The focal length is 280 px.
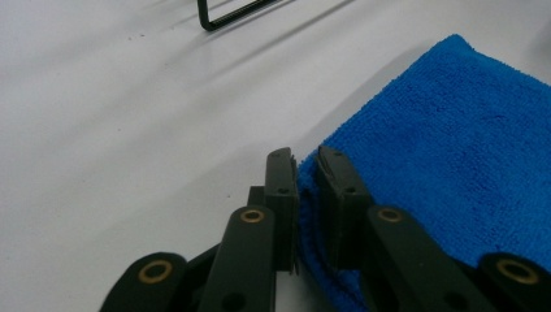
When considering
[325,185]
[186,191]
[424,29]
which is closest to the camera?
[325,185]

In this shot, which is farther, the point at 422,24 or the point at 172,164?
the point at 422,24

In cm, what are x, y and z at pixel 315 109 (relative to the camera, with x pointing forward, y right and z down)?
(13.6, 1.9, -2.2)

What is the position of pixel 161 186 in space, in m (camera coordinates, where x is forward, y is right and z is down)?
(0.109, -0.044, 0.012)

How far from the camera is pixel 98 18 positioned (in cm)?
14.0

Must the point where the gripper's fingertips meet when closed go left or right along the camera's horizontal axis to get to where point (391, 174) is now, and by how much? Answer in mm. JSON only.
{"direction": "right", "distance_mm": 32}

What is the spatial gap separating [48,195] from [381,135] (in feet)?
0.41

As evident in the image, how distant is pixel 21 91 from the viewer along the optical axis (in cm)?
11.7

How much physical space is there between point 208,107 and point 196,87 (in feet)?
0.04

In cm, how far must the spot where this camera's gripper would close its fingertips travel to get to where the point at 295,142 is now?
1.9

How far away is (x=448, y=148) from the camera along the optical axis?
110 mm

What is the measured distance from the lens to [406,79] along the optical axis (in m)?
0.13

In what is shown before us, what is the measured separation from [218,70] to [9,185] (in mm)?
93

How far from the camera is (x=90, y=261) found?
9.5 centimetres

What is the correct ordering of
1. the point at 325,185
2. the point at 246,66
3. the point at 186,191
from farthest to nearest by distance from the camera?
the point at 246,66 → the point at 186,191 → the point at 325,185

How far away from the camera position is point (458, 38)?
0.15 m

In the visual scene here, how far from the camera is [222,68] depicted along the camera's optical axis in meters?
0.14

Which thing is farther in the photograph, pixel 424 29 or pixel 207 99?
pixel 424 29

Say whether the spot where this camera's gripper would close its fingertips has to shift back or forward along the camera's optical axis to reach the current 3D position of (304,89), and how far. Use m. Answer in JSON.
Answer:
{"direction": "forward", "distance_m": 0.027}

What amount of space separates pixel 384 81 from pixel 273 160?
0.313 ft

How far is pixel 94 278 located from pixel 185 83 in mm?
86

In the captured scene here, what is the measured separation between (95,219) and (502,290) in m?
0.12

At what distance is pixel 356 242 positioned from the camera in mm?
73

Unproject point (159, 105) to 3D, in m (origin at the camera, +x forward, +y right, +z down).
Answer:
(0.124, -0.052, -0.022)

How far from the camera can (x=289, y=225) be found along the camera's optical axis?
0.07 meters

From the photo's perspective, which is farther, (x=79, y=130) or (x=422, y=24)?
(x=422, y=24)

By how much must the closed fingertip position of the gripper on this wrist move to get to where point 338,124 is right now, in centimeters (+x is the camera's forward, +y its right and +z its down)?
(2.1, 2.0, -2.3)
